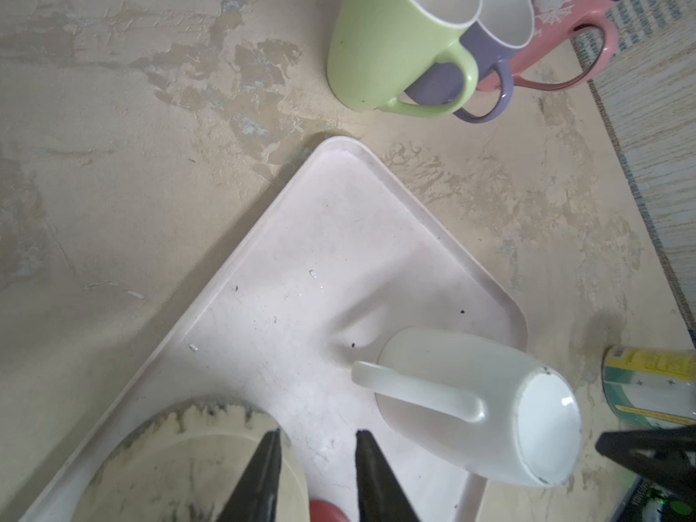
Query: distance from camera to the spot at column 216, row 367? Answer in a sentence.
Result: From where the picture was taken, the spot at column 216, row 367 is about 18.4 cm away.
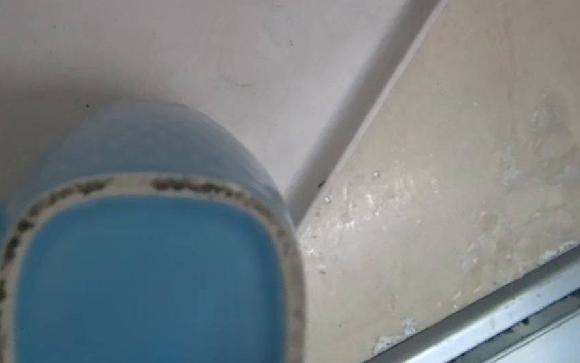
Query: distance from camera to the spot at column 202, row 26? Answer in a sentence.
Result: From where the picture was taken, the spot at column 202, row 26 is about 16.8 cm away.
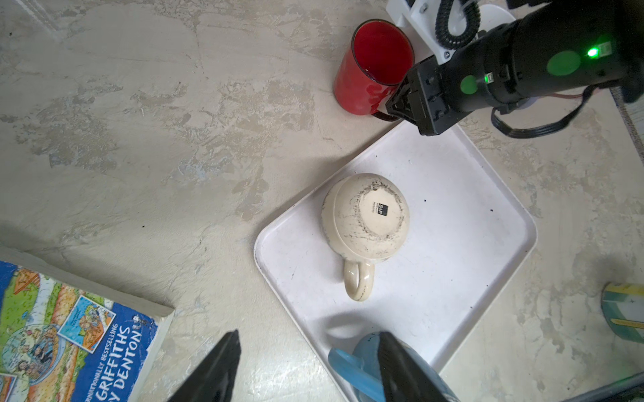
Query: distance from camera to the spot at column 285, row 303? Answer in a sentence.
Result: From where the picture was taken, the spot at column 285, row 303 is about 27.7 cm away.
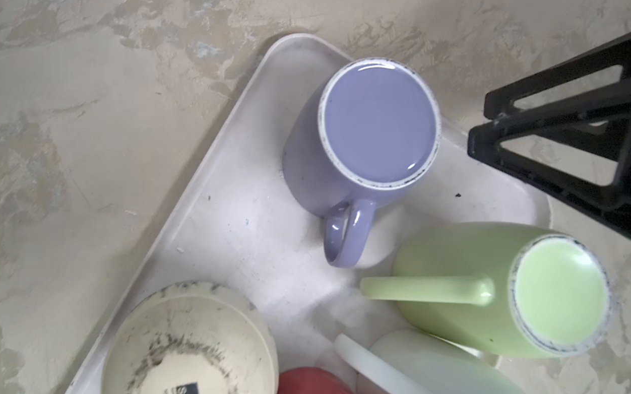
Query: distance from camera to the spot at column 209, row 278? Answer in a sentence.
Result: From where the picture was taken, the spot at column 209, row 278 is about 24.5 cm away.
